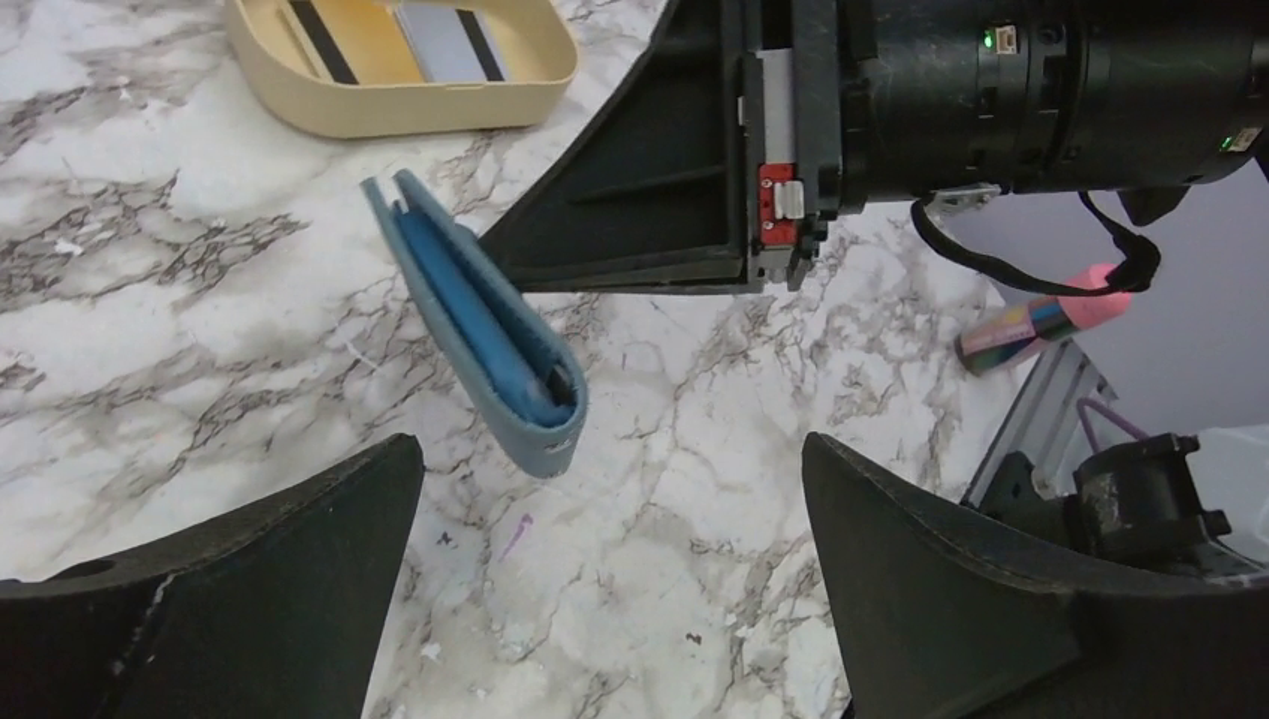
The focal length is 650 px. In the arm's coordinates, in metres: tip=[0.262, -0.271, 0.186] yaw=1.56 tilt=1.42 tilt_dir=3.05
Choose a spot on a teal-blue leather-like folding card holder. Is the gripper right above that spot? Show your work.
Teal-blue leather-like folding card holder: pixel (514, 360)
Spot straight below the gripper: (435, 589)
Offset right in the image ≈ -0.026 m (as if seen from straight overhead; perspective puts the point's pixel right of the landing spot)
Offset up in the image ≈ 0.014 m
Image right, in the arm's axes = (cos(yaw), sin(yaw)) = (cos(1.56), sin(1.56)) = (0.011, 1.000)
Image up, in the arm's axes = (-sin(yaw), cos(yaw)) = (-1.000, 0.011)
Move = offset right × image right + offset up × image up = -0.026 × (0.011, 1.000) + 0.014 × (-1.000, 0.011) = (-0.014, -0.026) m
Target = tip + move = (0.262, -0.271) + (-0.014, -0.026) = (0.248, -0.297) m
Distance to move = √((-0.014)² + (-0.026)²) = 0.030 m
Lined up (within 0.02 m)? 0.030 ≥ 0.02, so no
